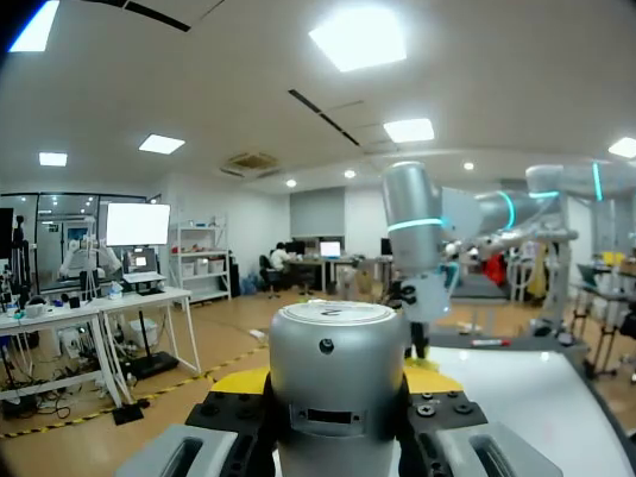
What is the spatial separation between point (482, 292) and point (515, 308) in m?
2.599

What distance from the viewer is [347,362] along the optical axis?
0.229 ft

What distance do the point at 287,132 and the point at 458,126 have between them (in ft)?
7.537

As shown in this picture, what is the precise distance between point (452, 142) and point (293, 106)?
235.4cm

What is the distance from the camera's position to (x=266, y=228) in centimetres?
592.2

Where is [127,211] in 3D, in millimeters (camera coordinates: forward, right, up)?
(1659, -1594, 267)

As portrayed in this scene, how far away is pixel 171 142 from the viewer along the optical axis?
9.807ft

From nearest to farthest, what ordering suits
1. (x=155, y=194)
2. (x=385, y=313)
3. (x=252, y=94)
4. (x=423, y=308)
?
1. (x=385, y=313)
2. (x=423, y=308)
3. (x=252, y=94)
4. (x=155, y=194)

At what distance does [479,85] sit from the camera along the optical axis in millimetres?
1757

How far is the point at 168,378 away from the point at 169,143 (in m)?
3.020

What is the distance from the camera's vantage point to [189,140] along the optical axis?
10.254 feet

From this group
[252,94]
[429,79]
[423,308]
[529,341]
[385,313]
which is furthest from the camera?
[252,94]

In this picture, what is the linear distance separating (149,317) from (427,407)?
447.4cm

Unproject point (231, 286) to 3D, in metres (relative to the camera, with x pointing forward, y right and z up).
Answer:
(4.975, -1.821, -0.957)

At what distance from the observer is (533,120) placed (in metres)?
1.996

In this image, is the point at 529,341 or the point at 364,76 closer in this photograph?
the point at 529,341

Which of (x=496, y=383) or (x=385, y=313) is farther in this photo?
(x=496, y=383)

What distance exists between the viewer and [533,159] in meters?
2.978

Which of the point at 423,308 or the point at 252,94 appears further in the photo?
the point at 252,94

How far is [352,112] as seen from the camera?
106.65 inches

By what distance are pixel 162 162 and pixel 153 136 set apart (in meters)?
1.146

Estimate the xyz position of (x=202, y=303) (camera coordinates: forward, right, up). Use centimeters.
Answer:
(426.9, -218.5, -117.2)

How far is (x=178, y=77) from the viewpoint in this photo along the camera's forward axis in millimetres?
1748
